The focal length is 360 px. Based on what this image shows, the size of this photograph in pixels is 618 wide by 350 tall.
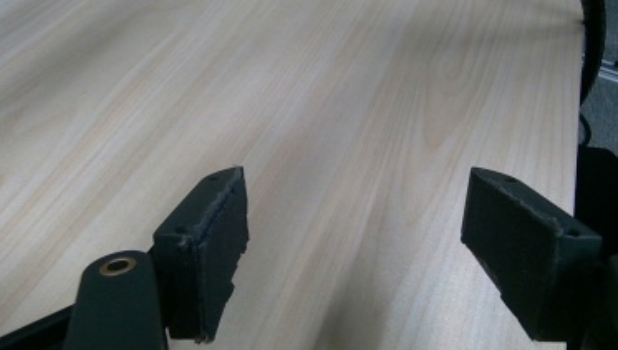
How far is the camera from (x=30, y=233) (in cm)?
15.0

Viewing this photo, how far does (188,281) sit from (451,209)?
0.125 meters

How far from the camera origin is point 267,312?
13.6 centimetres

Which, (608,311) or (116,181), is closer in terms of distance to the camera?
(608,311)

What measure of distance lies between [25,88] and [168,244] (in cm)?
17.6

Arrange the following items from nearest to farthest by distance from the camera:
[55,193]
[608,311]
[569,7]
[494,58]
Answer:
[608,311] < [55,193] < [494,58] < [569,7]

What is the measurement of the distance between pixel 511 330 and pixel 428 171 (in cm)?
7.3

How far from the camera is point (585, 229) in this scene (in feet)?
0.217

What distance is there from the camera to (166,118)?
18.1cm

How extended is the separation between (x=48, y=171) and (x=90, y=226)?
0.036m

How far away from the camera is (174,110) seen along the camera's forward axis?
183mm

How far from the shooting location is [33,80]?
191 millimetres

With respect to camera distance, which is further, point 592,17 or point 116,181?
point 592,17

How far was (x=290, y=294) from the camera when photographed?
0.458 ft

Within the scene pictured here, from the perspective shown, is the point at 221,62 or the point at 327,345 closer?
the point at 327,345

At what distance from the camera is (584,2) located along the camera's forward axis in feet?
0.696

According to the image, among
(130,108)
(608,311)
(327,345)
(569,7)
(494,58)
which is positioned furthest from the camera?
(569,7)

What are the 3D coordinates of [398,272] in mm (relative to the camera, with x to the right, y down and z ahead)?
(36, 40, 145)

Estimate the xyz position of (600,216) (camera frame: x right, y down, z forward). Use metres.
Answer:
(0.216, 0.031, 0.256)

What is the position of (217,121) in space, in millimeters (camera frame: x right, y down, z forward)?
(-45, -26, 180)

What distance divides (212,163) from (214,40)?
84 mm

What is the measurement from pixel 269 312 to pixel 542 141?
15.8cm

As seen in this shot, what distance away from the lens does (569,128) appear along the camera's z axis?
18.4 centimetres
